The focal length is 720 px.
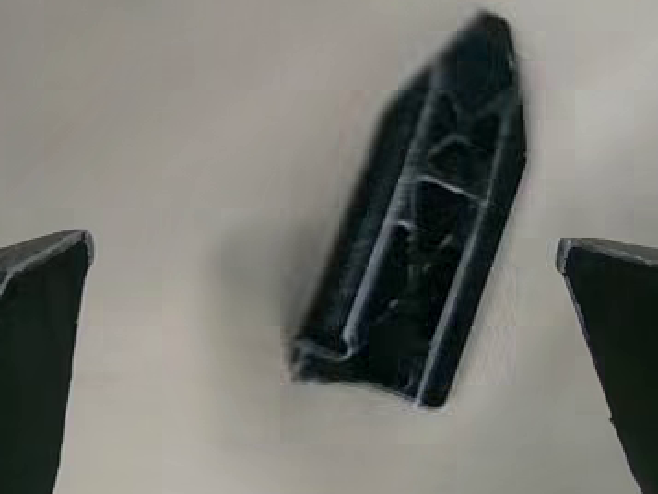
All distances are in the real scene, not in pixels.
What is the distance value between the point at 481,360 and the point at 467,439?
0.013 metres

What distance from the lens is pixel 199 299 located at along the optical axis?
0.129 m

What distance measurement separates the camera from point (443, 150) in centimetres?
11.7

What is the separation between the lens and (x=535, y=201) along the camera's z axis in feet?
0.411

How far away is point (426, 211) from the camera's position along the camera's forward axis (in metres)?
0.116

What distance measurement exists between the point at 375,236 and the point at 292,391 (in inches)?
1.22

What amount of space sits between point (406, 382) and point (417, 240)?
0.022m

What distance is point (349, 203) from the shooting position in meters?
0.125

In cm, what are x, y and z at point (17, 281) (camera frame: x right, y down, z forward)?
(-3.2, 0.4, 7.4)

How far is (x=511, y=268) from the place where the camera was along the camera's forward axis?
0.125 meters

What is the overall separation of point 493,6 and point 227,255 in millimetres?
65

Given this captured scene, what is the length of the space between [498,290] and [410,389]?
0.92 inches

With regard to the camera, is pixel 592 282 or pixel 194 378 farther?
pixel 194 378

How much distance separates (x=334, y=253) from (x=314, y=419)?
2.8 centimetres

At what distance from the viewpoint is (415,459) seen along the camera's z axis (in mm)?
122

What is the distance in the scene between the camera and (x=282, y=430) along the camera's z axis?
12.5 cm

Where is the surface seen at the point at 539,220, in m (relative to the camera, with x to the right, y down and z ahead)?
(0.035, -0.005, 0.125)

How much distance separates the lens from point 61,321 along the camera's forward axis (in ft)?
0.297

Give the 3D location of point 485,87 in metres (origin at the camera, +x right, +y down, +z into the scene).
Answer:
(0.026, -0.026, 0.119)
